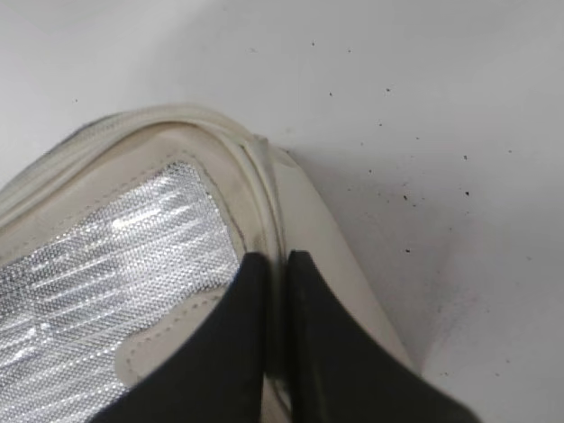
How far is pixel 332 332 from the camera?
0.081 meters

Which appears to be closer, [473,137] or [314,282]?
[314,282]

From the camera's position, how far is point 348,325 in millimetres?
83

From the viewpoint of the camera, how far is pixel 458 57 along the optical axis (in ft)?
0.670

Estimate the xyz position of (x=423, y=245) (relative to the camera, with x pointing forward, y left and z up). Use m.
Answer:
(0.216, -0.069, -0.016)

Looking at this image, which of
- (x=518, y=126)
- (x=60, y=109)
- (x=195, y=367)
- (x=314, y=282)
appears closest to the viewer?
(x=195, y=367)

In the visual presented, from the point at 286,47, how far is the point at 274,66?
0.44 inches

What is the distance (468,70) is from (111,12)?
0.202m

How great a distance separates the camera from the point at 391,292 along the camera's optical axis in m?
0.222

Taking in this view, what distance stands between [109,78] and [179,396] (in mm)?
241

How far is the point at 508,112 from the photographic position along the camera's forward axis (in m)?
0.201

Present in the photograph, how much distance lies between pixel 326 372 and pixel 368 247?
0.158 meters

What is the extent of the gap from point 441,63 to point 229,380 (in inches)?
7.39

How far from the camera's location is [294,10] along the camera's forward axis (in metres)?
0.226

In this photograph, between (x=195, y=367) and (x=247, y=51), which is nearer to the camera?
(x=195, y=367)

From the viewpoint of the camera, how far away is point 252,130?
235mm

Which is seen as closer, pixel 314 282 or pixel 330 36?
pixel 314 282

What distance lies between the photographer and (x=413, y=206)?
0.216m

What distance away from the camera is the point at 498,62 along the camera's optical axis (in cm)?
20.0

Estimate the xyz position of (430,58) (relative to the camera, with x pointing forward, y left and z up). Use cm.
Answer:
(20.8, -7.0, 7.2)

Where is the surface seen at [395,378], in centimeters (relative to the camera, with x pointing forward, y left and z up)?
(6.7, -1.7, -2.5)

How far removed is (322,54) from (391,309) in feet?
0.436

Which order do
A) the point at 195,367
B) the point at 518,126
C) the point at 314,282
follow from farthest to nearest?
1. the point at 518,126
2. the point at 314,282
3. the point at 195,367
